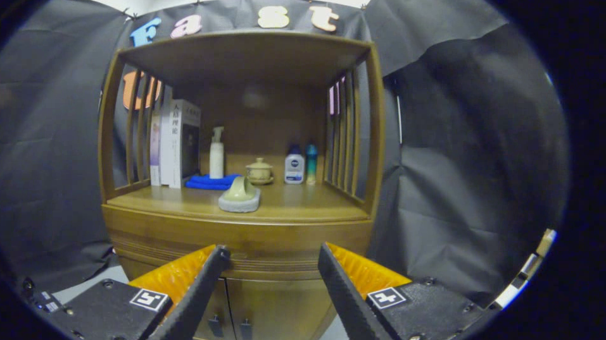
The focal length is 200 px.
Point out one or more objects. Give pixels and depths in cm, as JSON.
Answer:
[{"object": "blue cloth", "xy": [211, 182], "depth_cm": 49.6}, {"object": "countertop stand books", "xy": [176, 143], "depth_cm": 44.7}, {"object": "wooden cabinet", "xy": [239, 234], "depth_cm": 30.9}, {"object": "white pump bottle", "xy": [216, 154], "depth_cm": 58.5}, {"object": "small lidded pot", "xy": [259, 171], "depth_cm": 58.3}]

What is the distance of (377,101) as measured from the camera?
319 millimetres

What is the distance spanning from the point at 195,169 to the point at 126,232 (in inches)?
14.02

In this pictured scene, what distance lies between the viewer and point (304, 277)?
0.339m

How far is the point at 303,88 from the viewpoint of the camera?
64.4cm

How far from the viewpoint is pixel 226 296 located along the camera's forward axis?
0.319 m

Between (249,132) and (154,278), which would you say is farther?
(249,132)

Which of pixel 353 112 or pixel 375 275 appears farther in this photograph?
pixel 353 112

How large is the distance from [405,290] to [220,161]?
0.611 meters

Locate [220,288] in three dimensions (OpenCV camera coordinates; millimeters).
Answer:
(-153, 275, 314)

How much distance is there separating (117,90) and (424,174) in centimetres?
109.9

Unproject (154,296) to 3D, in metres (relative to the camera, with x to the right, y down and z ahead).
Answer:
(-0.063, 0.068, 0.055)

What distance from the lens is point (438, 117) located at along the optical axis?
28.07 inches

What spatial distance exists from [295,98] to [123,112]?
1046 millimetres

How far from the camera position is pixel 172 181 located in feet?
1.511

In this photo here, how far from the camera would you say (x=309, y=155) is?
658 mm

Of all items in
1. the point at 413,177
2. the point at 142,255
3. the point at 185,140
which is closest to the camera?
the point at 142,255

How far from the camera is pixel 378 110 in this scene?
0.320 m
